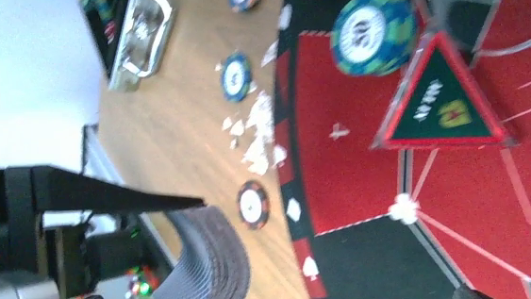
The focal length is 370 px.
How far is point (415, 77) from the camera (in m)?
0.181
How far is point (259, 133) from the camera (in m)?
0.291
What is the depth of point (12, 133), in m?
0.613
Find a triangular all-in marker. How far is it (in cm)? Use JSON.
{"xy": [442, 110], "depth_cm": 17.2}
